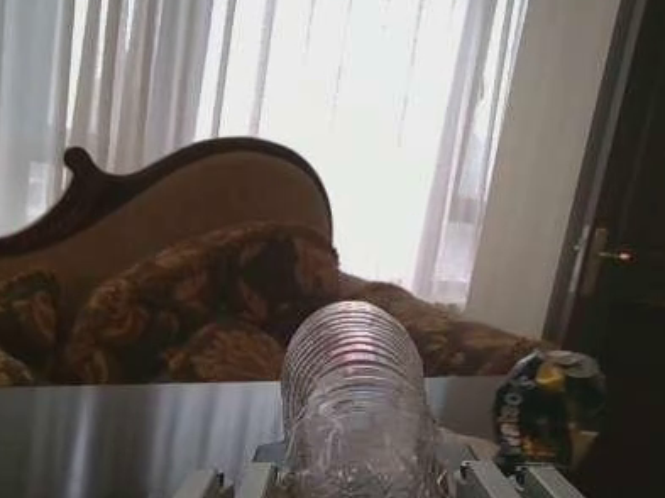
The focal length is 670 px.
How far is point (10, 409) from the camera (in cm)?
49.6
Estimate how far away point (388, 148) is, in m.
2.89
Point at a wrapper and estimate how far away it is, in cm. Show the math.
Position in the image: (549, 403)
Edge pixels: (493, 412), (601, 408)
Apparent size = √((601 - 493)² + (412 - 408)²) = 108 px
Real size ≈ 8.9 cm
Depth = focal length × real size / apparent size = 670 × 8.9 / 108 = 55.2 cm
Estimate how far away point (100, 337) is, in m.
1.50
